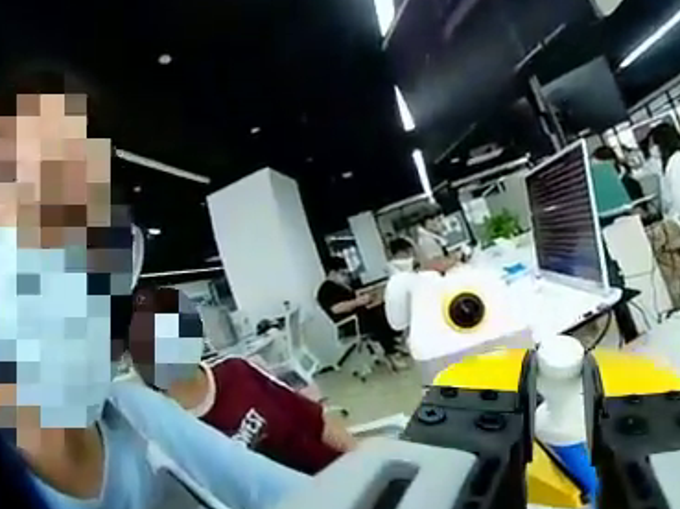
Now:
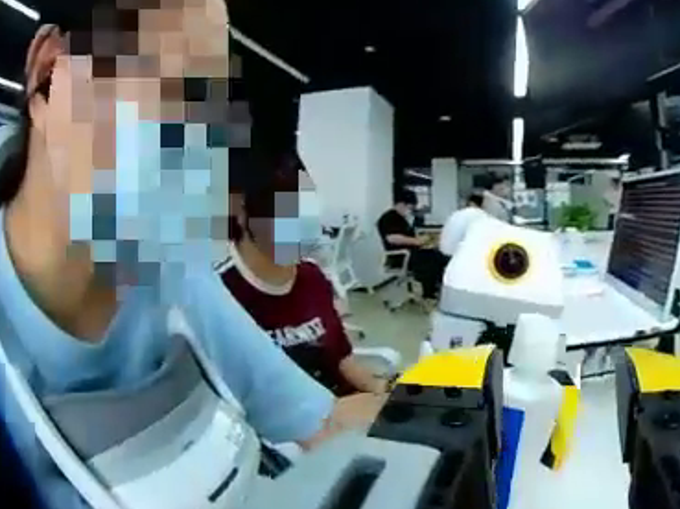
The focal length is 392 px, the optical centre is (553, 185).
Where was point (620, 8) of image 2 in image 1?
[469, 11]
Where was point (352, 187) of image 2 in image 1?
[282, 272]
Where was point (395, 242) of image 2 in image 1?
[340, 311]
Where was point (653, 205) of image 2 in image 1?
[559, 189]
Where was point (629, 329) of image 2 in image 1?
[577, 313]
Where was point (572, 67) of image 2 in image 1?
[442, 84]
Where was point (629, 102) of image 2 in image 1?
[508, 100]
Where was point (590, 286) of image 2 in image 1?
[528, 287]
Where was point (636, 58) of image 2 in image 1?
[497, 54]
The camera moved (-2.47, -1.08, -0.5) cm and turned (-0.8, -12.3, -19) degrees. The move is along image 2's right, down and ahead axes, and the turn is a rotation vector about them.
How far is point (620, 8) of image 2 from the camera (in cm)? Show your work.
In image 1: (469, 11)
Lens distortion: too large to triangulate
Depth by eye ≈ 67.3 cm
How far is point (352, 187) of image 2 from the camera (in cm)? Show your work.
In image 1: (282, 272)
Lens distortion: too large to triangulate
Depth by eye ≈ 431.9 cm
